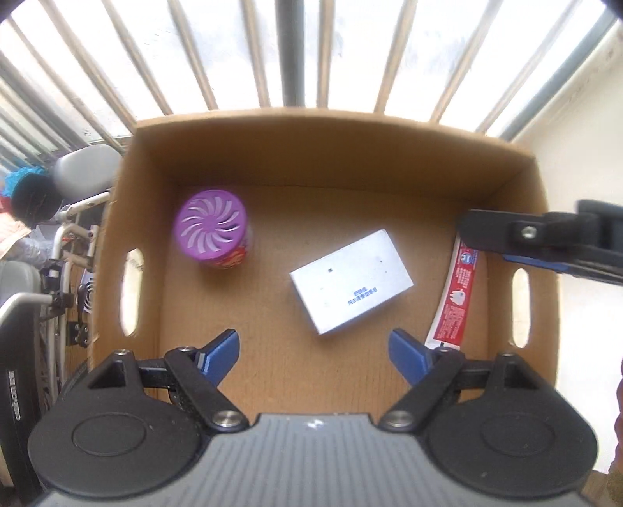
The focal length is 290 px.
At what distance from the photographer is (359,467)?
0.144ft

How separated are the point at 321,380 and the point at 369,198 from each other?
0.19 meters

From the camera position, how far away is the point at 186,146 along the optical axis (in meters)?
0.22

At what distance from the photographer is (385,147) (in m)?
0.22

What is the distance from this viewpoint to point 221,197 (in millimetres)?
229

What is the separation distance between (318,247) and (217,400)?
0.22m

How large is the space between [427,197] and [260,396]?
0.27m

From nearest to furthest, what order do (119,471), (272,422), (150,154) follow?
(119,471)
(272,422)
(150,154)

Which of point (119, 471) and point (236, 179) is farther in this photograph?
point (236, 179)

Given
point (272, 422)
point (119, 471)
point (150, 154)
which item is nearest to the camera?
point (119, 471)

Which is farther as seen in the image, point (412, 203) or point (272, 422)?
point (412, 203)

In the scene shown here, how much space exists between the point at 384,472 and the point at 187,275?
0.887ft

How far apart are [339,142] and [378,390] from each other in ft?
0.75

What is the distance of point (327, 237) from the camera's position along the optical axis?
0.28 m

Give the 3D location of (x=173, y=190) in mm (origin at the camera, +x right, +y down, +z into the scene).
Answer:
(-151, -73, 276)

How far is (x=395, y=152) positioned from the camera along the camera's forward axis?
0.743 feet

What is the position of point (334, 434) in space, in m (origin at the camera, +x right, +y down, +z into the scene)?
(0.004, 0.037, 0.054)

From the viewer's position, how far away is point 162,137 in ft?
0.67

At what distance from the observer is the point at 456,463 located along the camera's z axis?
0.133ft

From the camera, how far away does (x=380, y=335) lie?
26.8 centimetres

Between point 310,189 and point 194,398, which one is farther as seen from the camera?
point 310,189

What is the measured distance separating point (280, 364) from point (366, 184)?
0.20 meters

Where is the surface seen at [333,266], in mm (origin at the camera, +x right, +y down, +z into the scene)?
(15, 6, 237)
